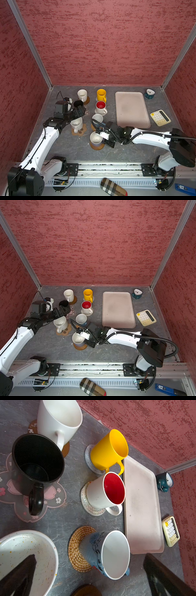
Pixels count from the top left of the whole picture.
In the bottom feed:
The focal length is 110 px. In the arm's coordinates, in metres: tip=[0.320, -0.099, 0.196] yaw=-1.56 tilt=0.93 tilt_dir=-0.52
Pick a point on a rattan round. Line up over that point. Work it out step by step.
Rattan round: at (76, 549)
Spot straight below the gripper: (55, 549)
Error right in the picture ≈ 0.088 m
Error up in the picture ≈ -0.014 m
Picture right, in the arm's axes = (cos(yaw), sin(yaw)) = (cos(-1.56), sin(-1.56)) = (0.011, -1.000)
Picture up, in the arm's axes = (-sin(yaw), cos(yaw)) = (1.000, 0.011)
Move = error right × picture right + error up × picture up = 0.088 × (0.011, -1.000) + (-0.014) × (1.000, 0.011) = (-0.013, -0.088) m
Target = tip + move = (0.320, -0.099) + (-0.013, -0.088) = (0.307, -0.187) m
Distance to move = √((-0.013)² + (-0.088)²) = 0.089 m
Lined up before moving (within 0.02 m)? 0.089 ≥ 0.02, so no
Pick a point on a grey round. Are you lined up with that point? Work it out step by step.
Grey round: at (88, 457)
Spot straight below the gripper: (55, 549)
Error right in the picture ≈ 0.118 m
Error up in the picture ≈ 0.249 m
Picture right, in the arm's axes = (cos(yaw), sin(yaw)) = (cos(-1.56), sin(-1.56)) = (0.011, -1.000)
Picture up, in the arm's axes = (-sin(yaw), cos(yaw)) = (1.000, 0.011)
Move = error right × picture right + error up × picture up = 0.118 × (0.011, -1.000) + 0.249 × (1.000, 0.011) = (0.250, -0.115) m
Target = tip + move = (0.320, -0.099) + (0.250, -0.115) = (0.570, -0.214) m
Distance to move = √(0.250² + (-0.115)²) = 0.275 m
Lined up (within 0.02 m)? 0.275 ≥ 0.02, so no
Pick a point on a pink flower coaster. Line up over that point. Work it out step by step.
Pink flower coaster: at (2, 490)
Spot straight below the gripper: (55, 549)
Error right in the picture ≈ -0.085 m
Error up in the picture ≈ 0.101 m
Picture right, in the arm's axes = (cos(yaw), sin(yaw)) = (cos(-1.56), sin(-1.56)) = (0.011, -1.000)
Picture up, in the arm's axes = (-sin(yaw), cos(yaw)) = (1.000, 0.011)
Move = error right × picture right + error up × picture up = -0.085 × (0.011, -1.000) + 0.101 × (1.000, 0.011) = (0.100, 0.086) m
Target = tip + move = (0.320, -0.099) + (0.100, 0.086) = (0.420, -0.013) m
Distance to move = √(0.100² + 0.086²) = 0.132 m
Lined up before moving (within 0.02 m)? 0.132 ≥ 0.02, so no
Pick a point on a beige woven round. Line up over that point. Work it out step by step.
Beige woven round: at (85, 501)
Spot straight below the gripper: (55, 549)
Error right in the picture ≈ 0.112 m
Error up in the picture ≈ 0.106 m
Picture right, in the arm's axes = (cos(yaw), sin(yaw)) = (cos(-1.56), sin(-1.56)) = (0.011, -1.000)
Picture up, in the arm's axes = (-sin(yaw), cos(yaw)) = (1.000, 0.011)
Move = error right × picture right + error up × picture up = 0.112 × (0.011, -1.000) + 0.106 × (1.000, 0.011) = (0.107, -0.111) m
Target = tip + move = (0.320, -0.099) + (0.107, -0.111) = (0.427, -0.210) m
Distance to move = √(0.107² + (-0.111)²) = 0.154 m
Lined up before moving (within 0.02 m)? 0.154 ≥ 0.02, so no
